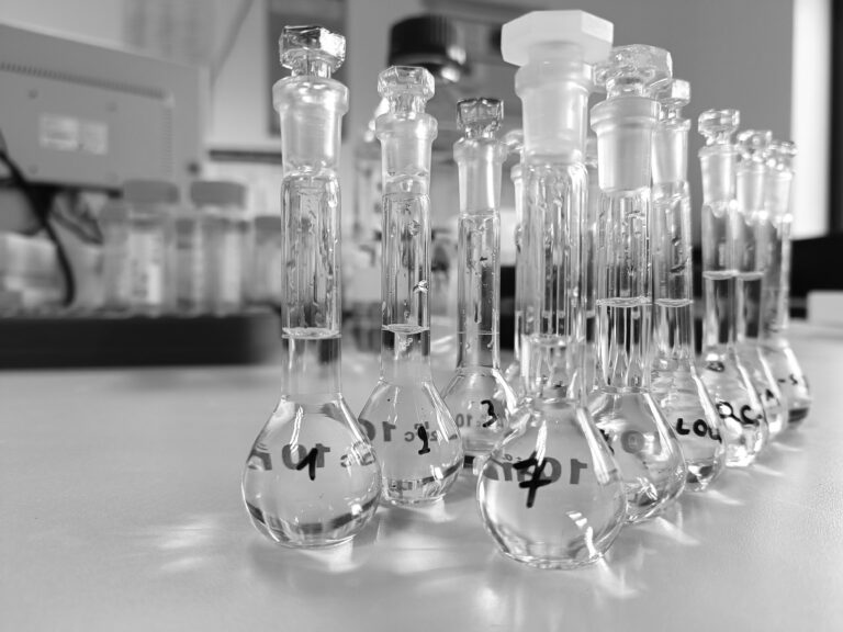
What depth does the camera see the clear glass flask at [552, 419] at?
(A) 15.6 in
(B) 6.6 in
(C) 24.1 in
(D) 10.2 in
B
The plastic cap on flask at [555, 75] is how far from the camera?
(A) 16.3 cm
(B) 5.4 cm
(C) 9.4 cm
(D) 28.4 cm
A
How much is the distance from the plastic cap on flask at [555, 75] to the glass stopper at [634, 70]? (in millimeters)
23 mm
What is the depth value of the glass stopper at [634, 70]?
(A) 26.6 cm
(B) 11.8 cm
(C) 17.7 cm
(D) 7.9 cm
C
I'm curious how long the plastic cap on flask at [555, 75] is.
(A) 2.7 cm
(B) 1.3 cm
A
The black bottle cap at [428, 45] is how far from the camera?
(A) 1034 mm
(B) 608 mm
B
